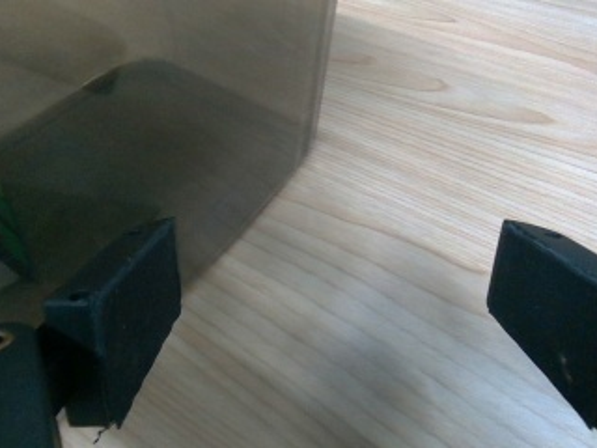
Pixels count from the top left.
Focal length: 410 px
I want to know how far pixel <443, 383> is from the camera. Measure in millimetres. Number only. 122
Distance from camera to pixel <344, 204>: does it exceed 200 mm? no
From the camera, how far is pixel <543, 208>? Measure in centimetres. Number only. 15.9
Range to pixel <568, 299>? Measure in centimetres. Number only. 7.5
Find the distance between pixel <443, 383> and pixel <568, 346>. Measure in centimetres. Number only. 5.4
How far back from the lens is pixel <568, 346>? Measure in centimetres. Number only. 7.5
